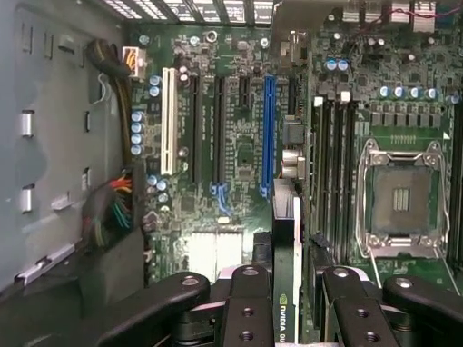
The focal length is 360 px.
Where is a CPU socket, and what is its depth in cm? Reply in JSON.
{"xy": [399, 197], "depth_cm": 30.6}
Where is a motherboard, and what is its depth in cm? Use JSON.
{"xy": [238, 147], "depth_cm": 30.2}
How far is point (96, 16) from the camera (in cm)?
24.8
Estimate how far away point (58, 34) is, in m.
0.20
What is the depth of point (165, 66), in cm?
29.7
